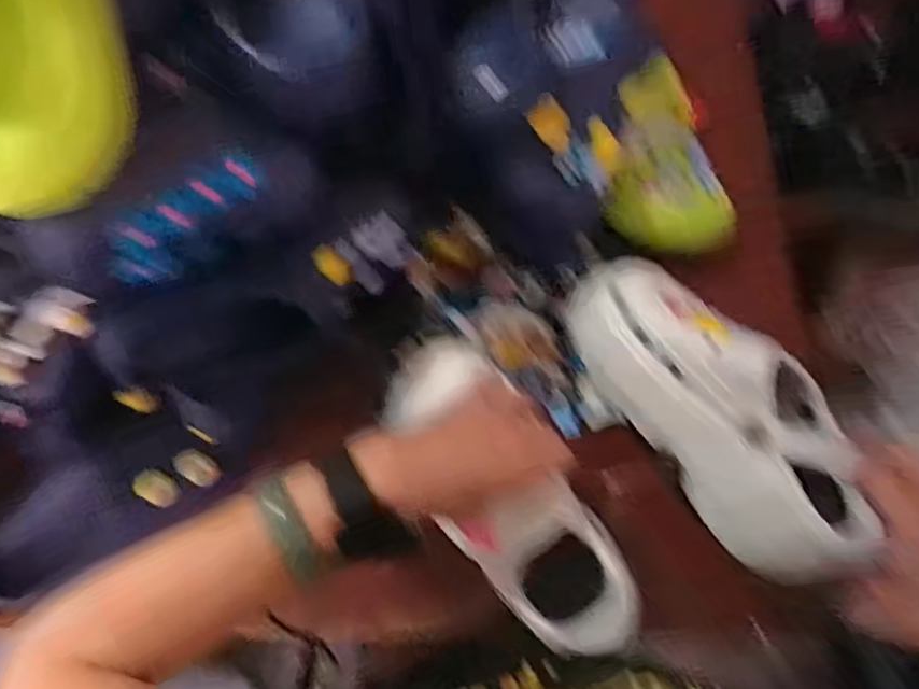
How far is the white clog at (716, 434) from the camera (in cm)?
49.1
